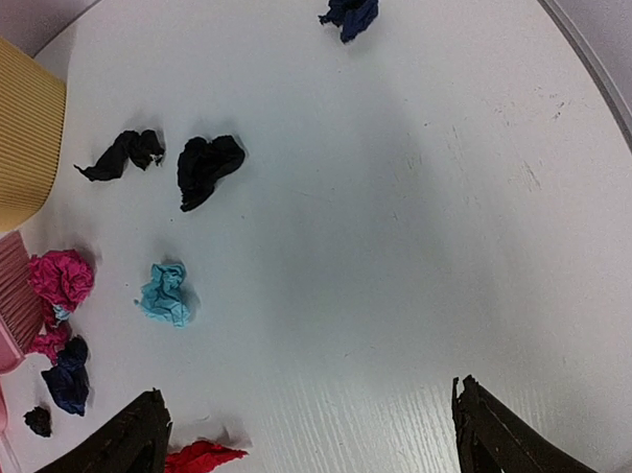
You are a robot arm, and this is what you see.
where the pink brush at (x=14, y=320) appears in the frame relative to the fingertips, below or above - above
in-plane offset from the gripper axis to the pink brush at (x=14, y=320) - left: 11.4 in, then down: 4.1 in
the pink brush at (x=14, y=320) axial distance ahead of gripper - 5.4 in
